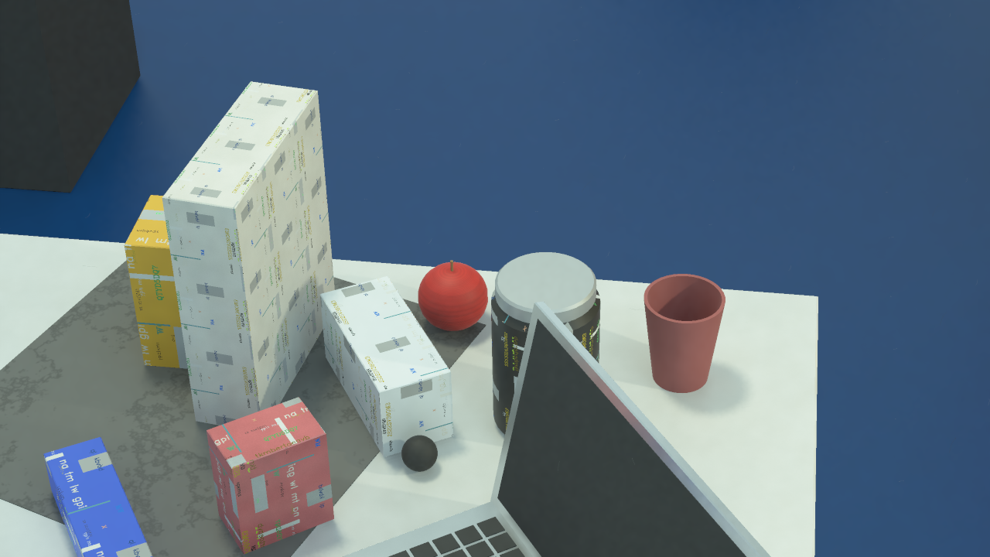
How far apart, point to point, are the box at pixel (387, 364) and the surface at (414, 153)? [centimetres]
Best guess: 151 centimeters.
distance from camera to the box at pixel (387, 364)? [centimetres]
Its depth is about 146 centimeters.
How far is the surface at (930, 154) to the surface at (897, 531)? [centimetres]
I get 87 centimeters.
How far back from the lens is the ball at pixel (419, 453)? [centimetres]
Maybe 145 centimeters.
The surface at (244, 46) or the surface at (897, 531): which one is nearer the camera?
Should be the surface at (897, 531).
